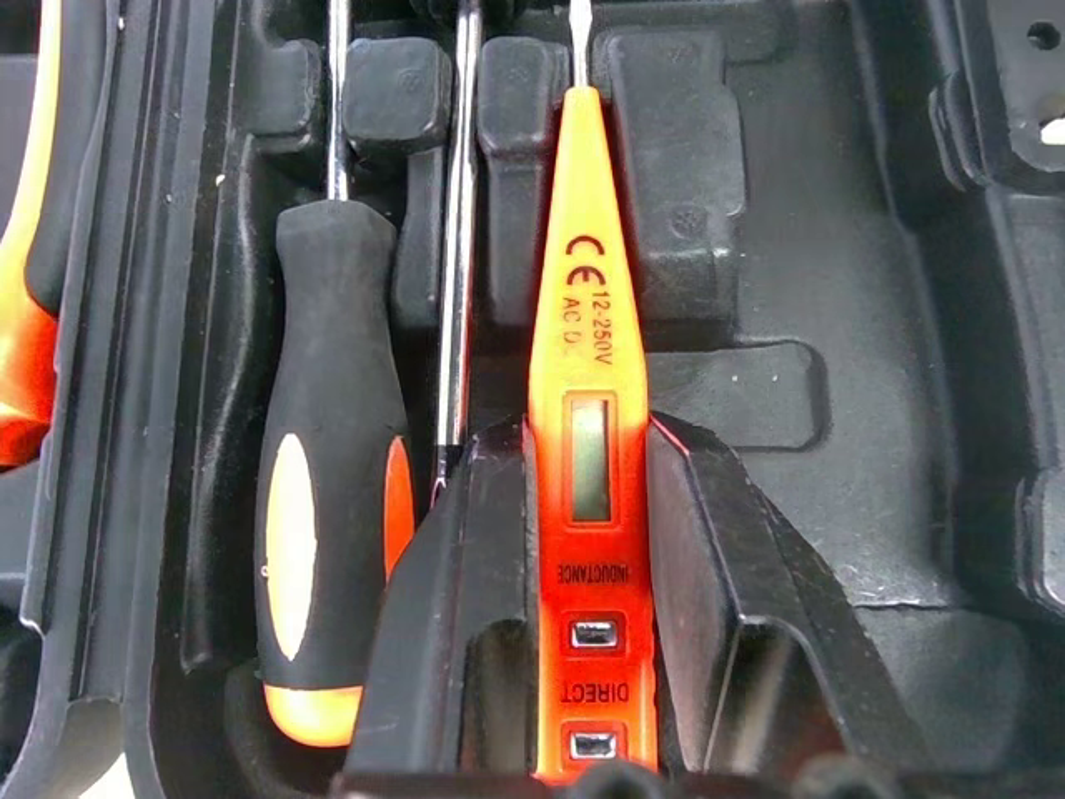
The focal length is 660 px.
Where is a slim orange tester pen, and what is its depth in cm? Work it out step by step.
Pixel: (574, 318)
Edges: (531, 435), (644, 433)
Size in the image = sqrt((644 - 531)**2 + (435 - 433)**2) = 113 px
Actual size ~ 1.6 cm
Distance = focal length * actual size / size in the image = 660 * 1.6 / 113 = 9.3 cm
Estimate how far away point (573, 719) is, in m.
0.090
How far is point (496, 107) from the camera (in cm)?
10.4
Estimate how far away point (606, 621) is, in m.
0.089
